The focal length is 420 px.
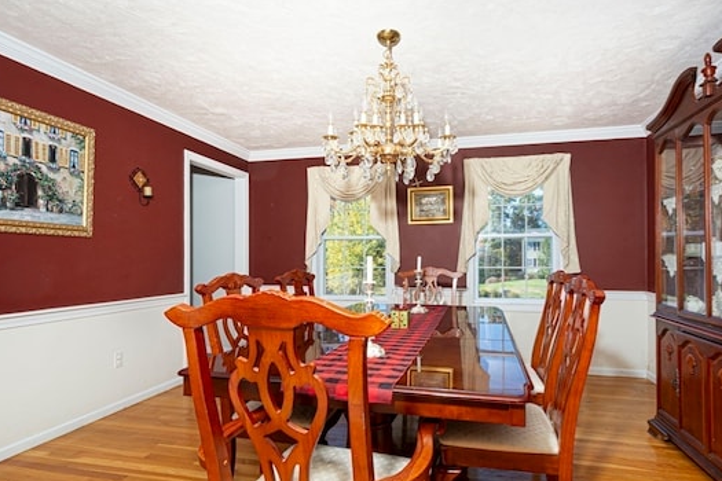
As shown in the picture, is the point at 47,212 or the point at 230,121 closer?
the point at 47,212

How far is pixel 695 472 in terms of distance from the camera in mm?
2124

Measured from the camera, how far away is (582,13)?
6.99ft

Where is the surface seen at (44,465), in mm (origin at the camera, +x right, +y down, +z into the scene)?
(-1767, 1264, 2410)

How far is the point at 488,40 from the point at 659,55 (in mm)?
1119

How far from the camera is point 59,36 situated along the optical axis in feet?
8.27

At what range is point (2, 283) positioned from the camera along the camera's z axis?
255 cm

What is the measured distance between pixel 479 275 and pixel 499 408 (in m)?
3.26

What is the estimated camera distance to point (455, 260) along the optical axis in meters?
4.40

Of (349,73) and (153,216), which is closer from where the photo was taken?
(349,73)

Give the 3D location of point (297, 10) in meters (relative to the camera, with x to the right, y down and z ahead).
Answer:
(-0.31, -1.15, 2.17)

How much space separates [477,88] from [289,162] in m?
2.52

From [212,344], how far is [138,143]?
2322 millimetres

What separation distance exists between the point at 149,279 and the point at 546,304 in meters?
3.10

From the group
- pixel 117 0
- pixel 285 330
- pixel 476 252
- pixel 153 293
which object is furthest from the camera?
pixel 476 252

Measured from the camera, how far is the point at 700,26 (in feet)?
7.33

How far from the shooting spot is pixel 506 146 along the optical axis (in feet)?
14.1

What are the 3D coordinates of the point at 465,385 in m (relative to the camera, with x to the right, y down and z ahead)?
(0.34, 0.48, 1.35)

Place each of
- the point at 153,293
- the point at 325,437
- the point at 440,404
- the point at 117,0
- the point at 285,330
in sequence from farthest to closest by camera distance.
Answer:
the point at 153,293 > the point at 325,437 > the point at 117,0 > the point at 440,404 > the point at 285,330

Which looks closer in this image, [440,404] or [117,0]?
[440,404]

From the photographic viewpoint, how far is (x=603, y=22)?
2212 mm

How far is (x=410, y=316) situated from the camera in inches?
107

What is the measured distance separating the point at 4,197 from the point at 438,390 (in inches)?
108
